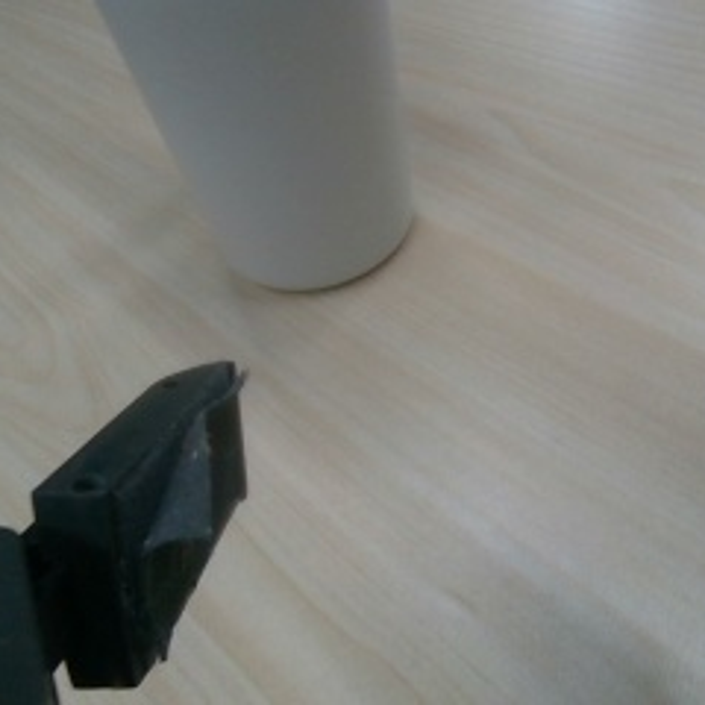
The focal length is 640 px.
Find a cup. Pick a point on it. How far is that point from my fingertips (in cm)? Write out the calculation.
Where the fingertips would meet: at (475, 389), depth ~ 11.2 cm
Cup: at (262, 74), depth ~ 16.2 cm
Forward = object depth - fingertip depth = 16.2 - 11.2 = 5.0 cm
Right of the fingertips ~ -5.0 cm
Down from the fingertips ~ -7.7 cm
Distance = sqrt(forward**2 + right**2 + down**2) = sqrt(5.0**2 + (-5.0)**2 + (-7.7)**2) = 10.5 cm
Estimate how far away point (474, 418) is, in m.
0.175
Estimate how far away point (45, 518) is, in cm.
6.3
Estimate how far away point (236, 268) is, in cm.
22.1
